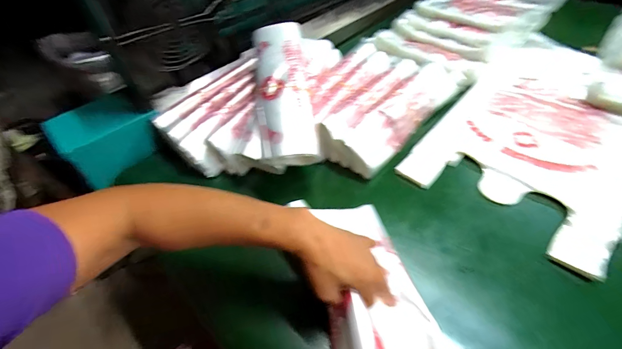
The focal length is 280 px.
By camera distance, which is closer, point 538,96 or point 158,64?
point 158,64

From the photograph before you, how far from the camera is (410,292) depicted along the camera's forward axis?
38.2 centimetres

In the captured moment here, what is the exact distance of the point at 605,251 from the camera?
385 mm

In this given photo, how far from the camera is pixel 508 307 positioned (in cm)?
36.1

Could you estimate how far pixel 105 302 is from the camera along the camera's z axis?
1048mm

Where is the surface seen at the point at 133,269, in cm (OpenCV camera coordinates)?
(-68.0, 36.4, 108.9)

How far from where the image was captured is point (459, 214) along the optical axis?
45.0cm

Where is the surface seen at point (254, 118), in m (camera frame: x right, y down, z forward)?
(-0.101, -0.101, 0.510)

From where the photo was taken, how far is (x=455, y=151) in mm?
522

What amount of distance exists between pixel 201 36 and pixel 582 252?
68.3 cm

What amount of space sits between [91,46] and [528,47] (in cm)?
171.7

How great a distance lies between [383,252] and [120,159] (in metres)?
0.56

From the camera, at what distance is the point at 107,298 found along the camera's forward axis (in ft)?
3.45

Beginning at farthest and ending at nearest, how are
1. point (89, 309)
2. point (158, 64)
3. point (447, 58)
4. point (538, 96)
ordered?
point (89, 309), point (447, 58), point (538, 96), point (158, 64)

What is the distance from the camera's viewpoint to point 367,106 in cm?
53.4

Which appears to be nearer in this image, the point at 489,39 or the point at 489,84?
the point at 489,84

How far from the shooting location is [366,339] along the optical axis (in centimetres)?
28.8

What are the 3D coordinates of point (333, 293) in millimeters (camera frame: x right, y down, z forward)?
(24, 126, 301)

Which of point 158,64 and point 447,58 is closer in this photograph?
point 158,64

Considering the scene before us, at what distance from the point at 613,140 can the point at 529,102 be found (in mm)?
147

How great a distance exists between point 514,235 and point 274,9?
640 millimetres

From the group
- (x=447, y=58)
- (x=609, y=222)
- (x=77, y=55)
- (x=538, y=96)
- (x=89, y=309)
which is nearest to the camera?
(x=609, y=222)

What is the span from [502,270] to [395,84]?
373 mm
